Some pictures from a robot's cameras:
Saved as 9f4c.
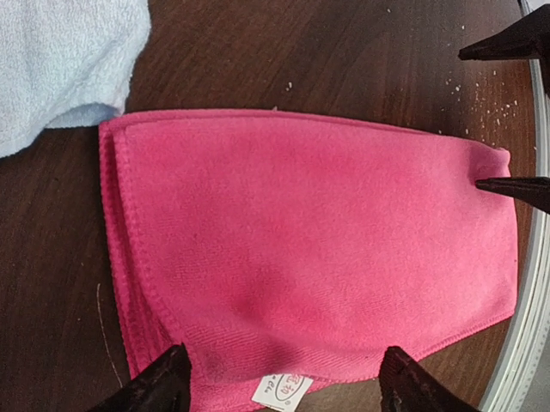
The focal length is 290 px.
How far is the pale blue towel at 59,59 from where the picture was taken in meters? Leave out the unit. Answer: 0.086
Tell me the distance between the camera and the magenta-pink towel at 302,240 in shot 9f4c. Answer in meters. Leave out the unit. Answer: 0.137
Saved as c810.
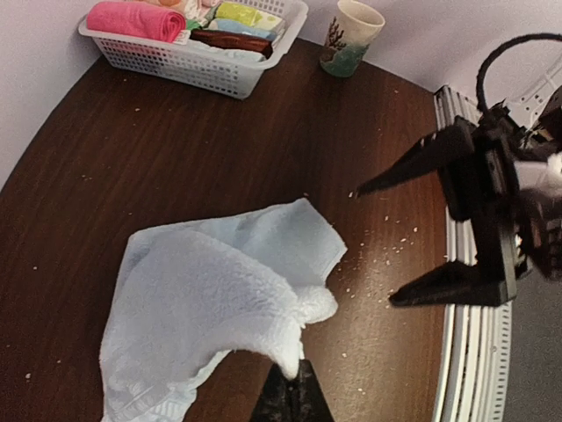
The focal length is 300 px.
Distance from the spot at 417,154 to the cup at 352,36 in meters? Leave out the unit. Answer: 0.394
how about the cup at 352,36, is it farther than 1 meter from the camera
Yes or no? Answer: No
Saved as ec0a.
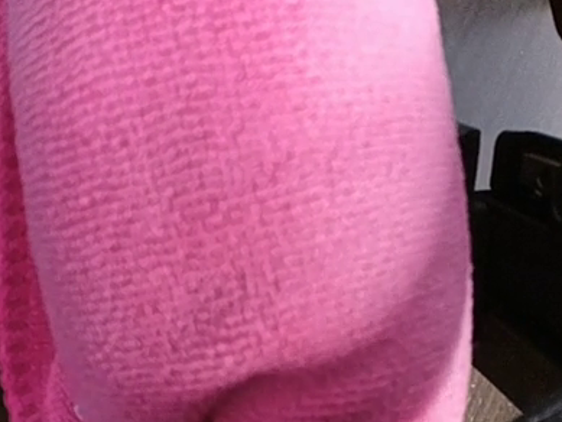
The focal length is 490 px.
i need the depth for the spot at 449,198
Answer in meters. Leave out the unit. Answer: 0.060
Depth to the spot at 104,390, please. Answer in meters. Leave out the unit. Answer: 0.057
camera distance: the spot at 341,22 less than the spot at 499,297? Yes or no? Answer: Yes
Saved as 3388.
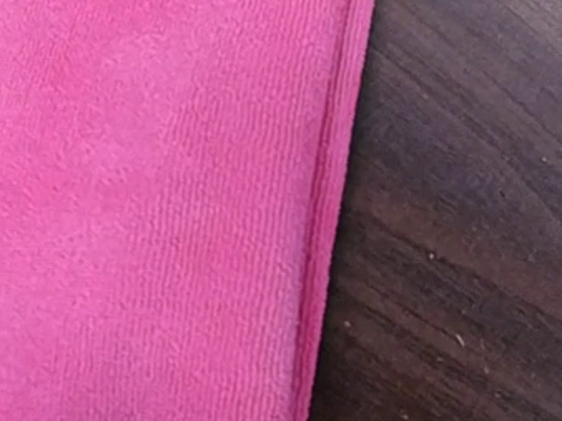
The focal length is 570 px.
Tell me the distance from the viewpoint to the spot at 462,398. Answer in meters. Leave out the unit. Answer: 0.118
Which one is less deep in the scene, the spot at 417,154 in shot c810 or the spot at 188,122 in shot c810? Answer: spot at 417,154 in shot c810
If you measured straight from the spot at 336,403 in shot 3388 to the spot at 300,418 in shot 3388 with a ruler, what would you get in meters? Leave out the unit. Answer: 0.011
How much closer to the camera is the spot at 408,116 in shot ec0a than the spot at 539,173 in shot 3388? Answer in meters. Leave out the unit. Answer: 0.074
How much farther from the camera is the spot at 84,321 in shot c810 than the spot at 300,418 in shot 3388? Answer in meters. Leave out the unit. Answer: 0.167
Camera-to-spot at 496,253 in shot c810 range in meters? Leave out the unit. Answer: 0.160
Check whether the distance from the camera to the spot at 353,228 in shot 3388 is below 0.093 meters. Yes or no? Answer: No
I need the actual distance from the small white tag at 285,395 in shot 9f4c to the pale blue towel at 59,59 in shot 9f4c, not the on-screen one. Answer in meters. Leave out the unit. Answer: 0.194
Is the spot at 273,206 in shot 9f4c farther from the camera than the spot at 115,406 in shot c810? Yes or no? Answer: No
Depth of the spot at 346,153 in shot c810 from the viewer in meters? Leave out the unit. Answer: 0.456
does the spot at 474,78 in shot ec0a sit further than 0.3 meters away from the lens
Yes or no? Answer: No
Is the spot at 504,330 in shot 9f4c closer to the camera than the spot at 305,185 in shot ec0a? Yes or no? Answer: No
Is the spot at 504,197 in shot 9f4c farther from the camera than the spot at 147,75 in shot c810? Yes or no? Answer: No
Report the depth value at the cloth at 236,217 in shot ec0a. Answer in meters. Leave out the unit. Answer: 0.052
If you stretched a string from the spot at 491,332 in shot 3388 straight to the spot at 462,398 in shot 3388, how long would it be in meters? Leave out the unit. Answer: 0.017
